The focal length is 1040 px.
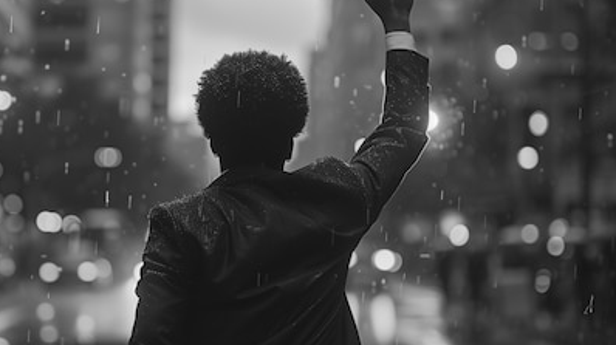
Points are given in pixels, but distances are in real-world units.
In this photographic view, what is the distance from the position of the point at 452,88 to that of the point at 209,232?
2982cm

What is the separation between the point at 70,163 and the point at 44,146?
1.71 m

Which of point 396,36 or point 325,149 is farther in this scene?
point 325,149

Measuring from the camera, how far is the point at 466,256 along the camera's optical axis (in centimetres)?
2190

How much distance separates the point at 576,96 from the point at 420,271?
36.3ft

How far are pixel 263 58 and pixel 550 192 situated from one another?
156 ft

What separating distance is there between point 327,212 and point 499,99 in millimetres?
42495

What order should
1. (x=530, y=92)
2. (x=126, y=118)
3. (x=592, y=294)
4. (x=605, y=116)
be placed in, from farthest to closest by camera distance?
(x=126, y=118) → (x=530, y=92) → (x=605, y=116) → (x=592, y=294)

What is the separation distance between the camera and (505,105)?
4450 cm

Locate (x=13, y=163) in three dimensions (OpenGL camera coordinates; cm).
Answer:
(-1235, 40, -4299)

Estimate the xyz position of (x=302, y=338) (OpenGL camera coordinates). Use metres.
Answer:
(-0.01, -0.39, -2.43)

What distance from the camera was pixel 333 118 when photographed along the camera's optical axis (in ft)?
51.0

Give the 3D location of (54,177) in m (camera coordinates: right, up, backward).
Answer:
(-10.54, -0.19, -42.85)

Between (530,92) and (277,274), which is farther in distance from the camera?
(530,92)

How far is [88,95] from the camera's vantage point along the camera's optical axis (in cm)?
5709

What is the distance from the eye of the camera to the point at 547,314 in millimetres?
23099

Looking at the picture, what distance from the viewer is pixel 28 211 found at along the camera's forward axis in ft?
158

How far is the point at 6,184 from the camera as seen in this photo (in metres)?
48.2

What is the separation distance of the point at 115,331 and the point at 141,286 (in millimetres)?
16310

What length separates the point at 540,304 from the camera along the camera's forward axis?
956 inches

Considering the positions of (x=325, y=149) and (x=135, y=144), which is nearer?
(x=325, y=149)

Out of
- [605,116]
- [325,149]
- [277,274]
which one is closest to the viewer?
[277,274]

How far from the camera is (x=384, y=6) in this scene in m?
2.76
